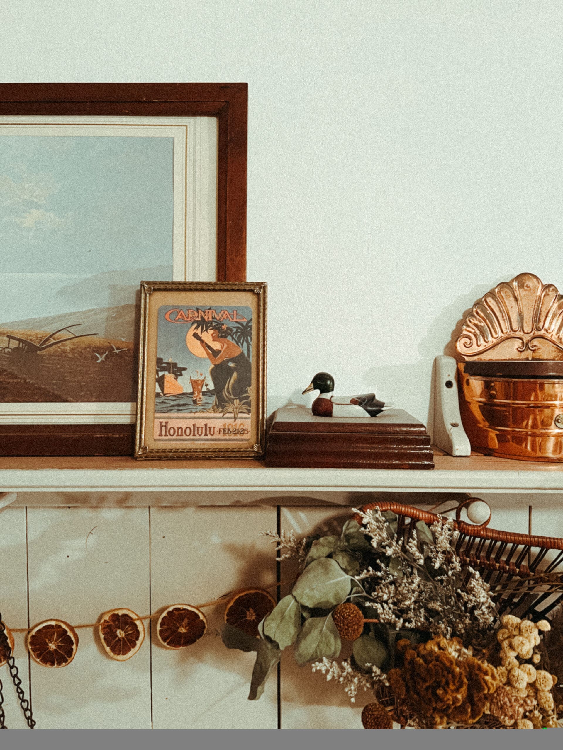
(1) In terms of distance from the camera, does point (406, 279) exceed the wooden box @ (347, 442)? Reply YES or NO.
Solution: YES
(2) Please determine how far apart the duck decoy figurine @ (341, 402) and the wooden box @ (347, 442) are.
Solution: 65 millimetres
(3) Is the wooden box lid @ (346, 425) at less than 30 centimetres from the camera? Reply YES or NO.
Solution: NO
